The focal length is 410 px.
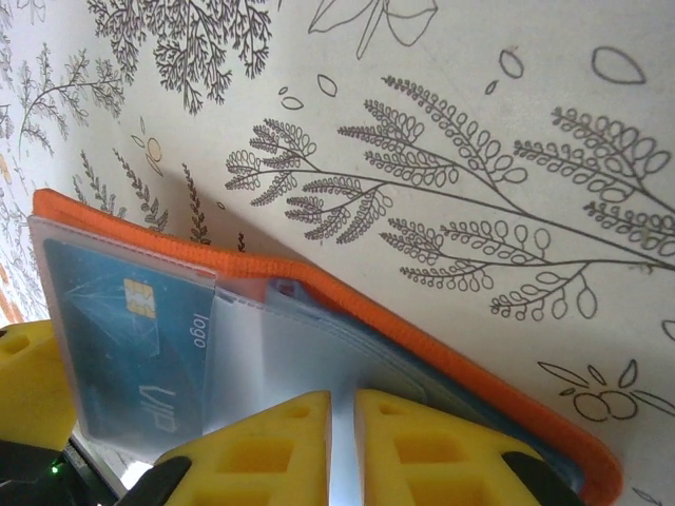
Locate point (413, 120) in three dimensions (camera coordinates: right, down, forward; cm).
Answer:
(1.3, -2.3, 7.1)

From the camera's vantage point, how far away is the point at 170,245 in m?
0.099

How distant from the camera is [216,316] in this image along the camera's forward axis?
102 mm

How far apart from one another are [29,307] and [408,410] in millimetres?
333

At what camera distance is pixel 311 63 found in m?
0.081

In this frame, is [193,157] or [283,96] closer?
[283,96]

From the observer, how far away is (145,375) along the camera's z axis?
0.121 metres

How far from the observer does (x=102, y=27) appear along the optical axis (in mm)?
125

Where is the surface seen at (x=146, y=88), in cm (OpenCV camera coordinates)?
(-5.7, -4.8, 11.9)

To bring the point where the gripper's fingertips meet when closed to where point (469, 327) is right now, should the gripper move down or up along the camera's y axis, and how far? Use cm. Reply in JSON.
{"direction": "up", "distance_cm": 2.2}

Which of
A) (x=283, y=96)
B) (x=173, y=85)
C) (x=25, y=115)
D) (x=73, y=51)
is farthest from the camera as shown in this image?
(x=25, y=115)

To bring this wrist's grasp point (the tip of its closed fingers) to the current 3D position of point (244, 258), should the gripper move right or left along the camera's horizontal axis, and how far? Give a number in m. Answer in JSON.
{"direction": "left", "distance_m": 0.024}

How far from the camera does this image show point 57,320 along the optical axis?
120 mm

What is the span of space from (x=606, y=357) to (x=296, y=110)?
7.2 cm

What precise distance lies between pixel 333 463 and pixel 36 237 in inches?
3.80

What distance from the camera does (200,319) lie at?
10.4cm

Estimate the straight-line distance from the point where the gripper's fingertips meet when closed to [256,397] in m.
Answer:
0.029

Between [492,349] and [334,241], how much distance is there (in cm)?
3.9

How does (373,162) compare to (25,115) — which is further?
(25,115)

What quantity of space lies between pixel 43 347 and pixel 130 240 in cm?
9.4

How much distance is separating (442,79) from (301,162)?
0.036m

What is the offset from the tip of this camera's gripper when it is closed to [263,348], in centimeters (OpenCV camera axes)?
(-2.0, -1.2, 0.8)

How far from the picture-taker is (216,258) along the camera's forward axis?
0.097 m

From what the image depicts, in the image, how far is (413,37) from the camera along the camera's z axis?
66 millimetres

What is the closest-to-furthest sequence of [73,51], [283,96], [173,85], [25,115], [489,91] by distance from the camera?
[489,91] → [283,96] → [173,85] → [73,51] → [25,115]

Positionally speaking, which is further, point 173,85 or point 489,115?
point 173,85

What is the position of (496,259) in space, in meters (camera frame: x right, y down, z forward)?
(0.026, 0.001, 0.069)
